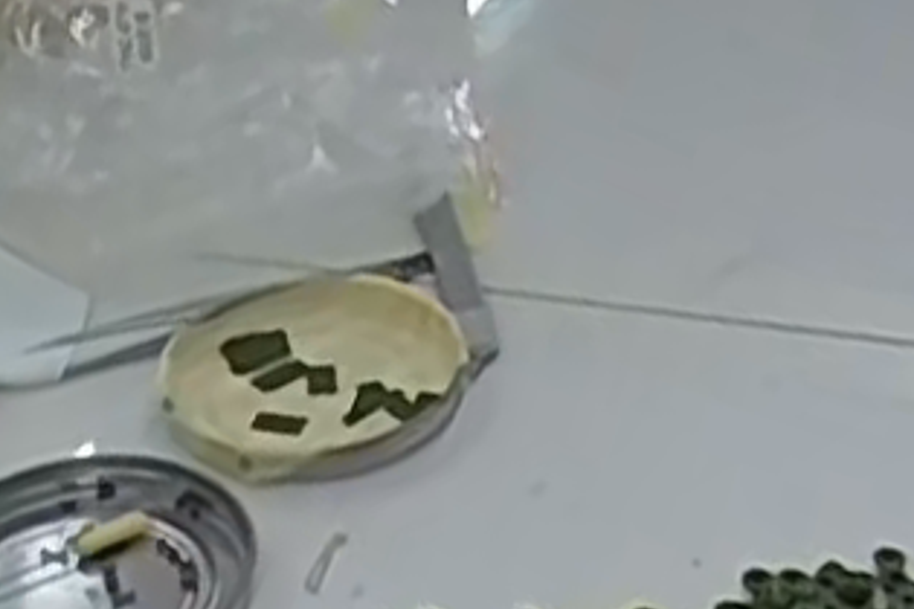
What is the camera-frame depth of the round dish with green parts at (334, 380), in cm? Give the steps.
Opposite edges: (165, 418), (466, 342)
Physical size across the view ≈ 8.3 cm
Apparent size = √((466 − 165)² + (418 − 342)²) = 310 px
Focal length ≈ 1800 px
Distance from the camera = focal length × physical size ÷ apparent size = 1800 × 8.3 ÷ 310 = 48.2 cm
